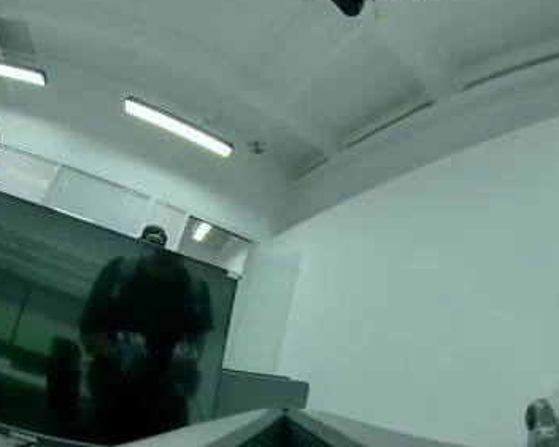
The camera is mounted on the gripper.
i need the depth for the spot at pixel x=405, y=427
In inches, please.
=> 34
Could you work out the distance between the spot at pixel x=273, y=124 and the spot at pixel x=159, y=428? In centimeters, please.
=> 337
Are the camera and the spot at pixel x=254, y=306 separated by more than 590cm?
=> no
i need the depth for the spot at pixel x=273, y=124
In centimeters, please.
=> 322
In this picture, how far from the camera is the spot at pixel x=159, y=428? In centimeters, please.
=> 27
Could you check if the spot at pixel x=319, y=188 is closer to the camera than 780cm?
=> yes
